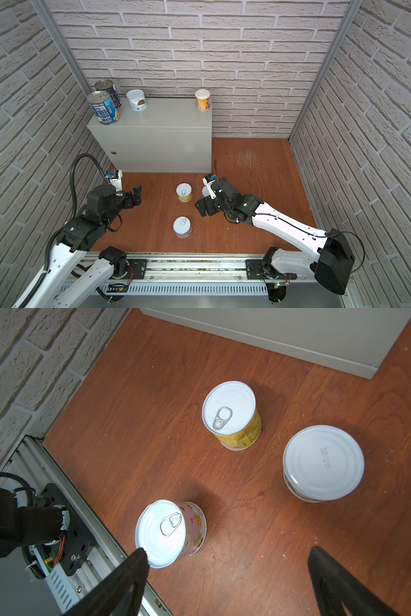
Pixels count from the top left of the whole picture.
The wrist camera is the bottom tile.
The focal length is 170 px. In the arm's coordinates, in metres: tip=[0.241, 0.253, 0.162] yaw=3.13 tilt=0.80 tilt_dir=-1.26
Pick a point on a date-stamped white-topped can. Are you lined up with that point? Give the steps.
Date-stamped white-topped can: pixel (323, 463)
Spot straight below the gripper: (261, 528)
Offset right in the picture: about 0.076 m
Offset up in the picture: about 0.067 m
Picture right, in the arm's axes = (cos(yaw), sin(yaw)) = (cos(3.13), sin(3.13)) = (-1.000, 0.012)
Picture up, in the arm's axes = (-sin(yaw), cos(yaw)) = (-0.012, -1.000)
Move = offset right * picture right + offset up * picture up = 0.076 * (-1.000, 0.012) + 0.067 * (-0.012, -1.000) = (-0.077, -0.066) m
Goal = tip + move = (0.241, 0.253) + (-0.077, -0.066) = (0.164, 0.187) m
Length of the move = sqrt((-0.077)^2 + (-0.066)^2) = 0.101 m
Lined up (within 0.02 m)? 0.101 >= 0.02, so no
